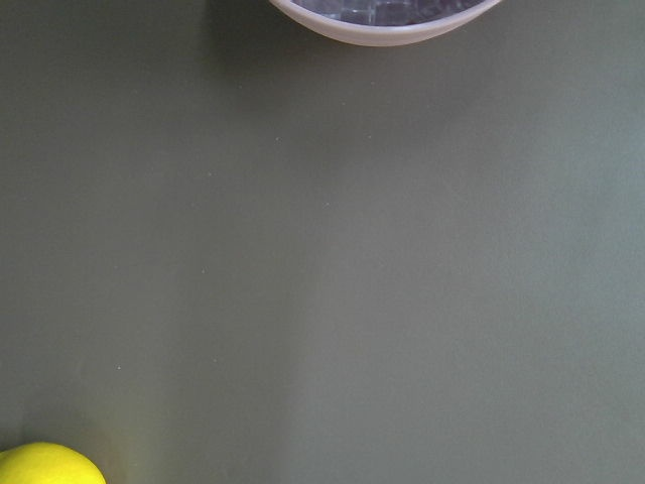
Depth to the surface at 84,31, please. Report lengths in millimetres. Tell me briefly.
Estimated at 332mm.
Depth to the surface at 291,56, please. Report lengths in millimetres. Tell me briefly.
Estimated at 326mm.
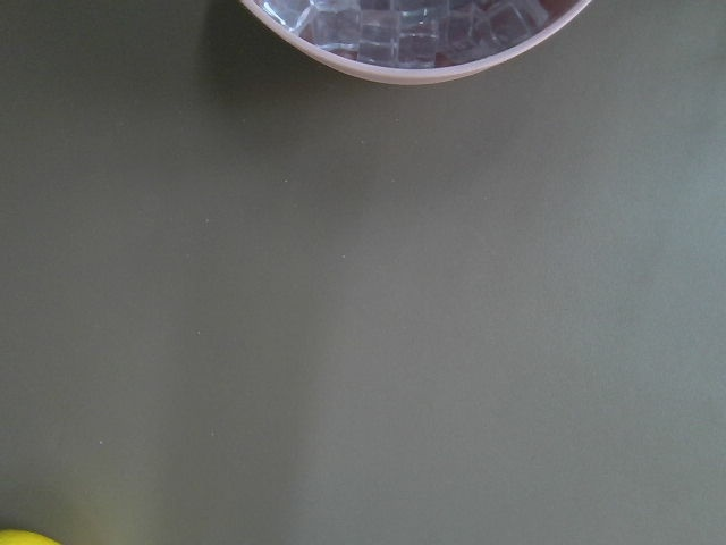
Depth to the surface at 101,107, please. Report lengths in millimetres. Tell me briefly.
Estimated at 320mm.
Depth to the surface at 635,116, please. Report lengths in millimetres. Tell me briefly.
Estimated at 315mm.
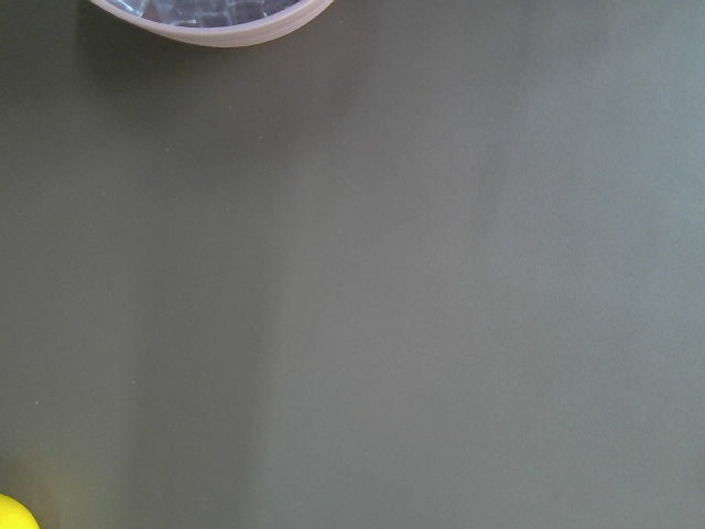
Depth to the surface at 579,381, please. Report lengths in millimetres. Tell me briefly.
Estimated at 363mm.
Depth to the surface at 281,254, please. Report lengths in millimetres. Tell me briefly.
Estimated at 357mm.
